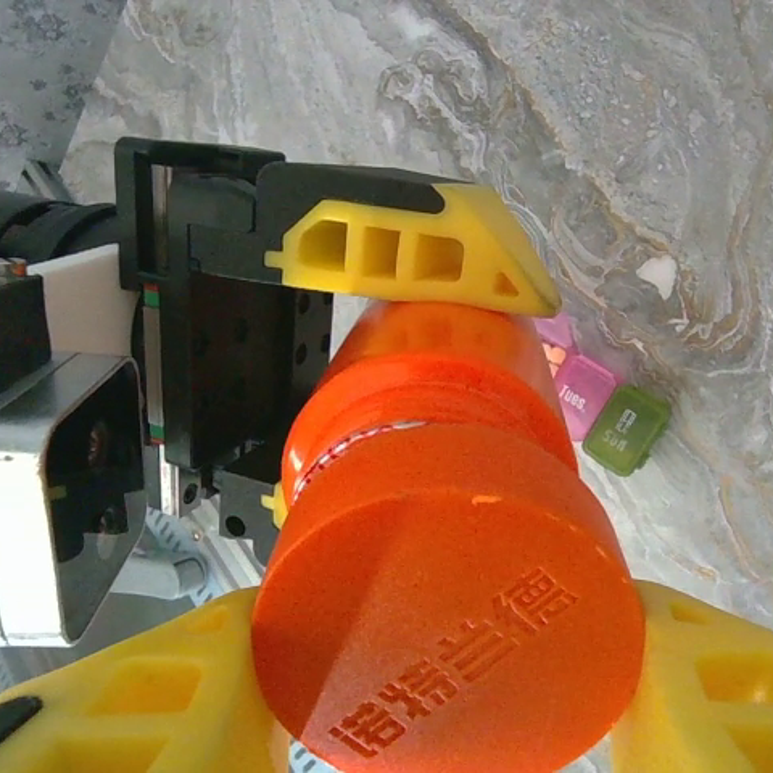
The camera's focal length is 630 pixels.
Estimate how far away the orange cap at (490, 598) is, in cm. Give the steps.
Physical size: about 4.4 cm
Opposite edges: (258, 598), (638, 598)
Size in pixels = 638 - 258 = 380 px
Depth = focal length * physical size / size in pixels = 630 * 4.4 / 380 = 7.3 cm
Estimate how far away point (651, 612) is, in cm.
8.0
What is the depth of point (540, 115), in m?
0.351
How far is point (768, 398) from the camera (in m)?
0.295
